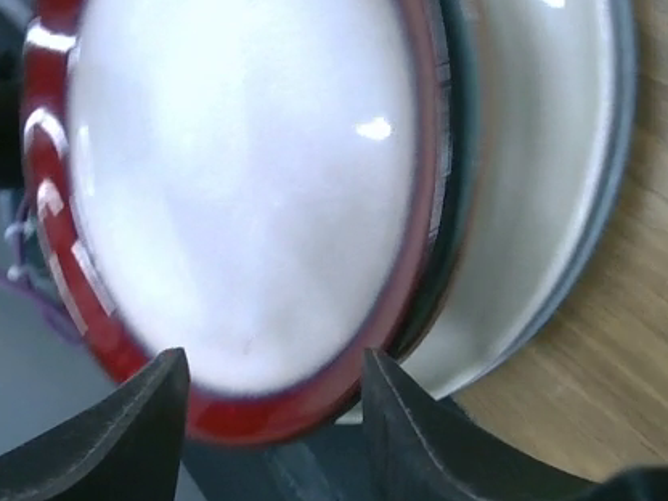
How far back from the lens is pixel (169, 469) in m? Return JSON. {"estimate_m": 0.124}
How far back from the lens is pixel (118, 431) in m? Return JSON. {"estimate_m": 0.093}
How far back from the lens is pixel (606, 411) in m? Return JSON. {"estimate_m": 0.183}
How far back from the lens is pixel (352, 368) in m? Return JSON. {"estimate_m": 0.177}
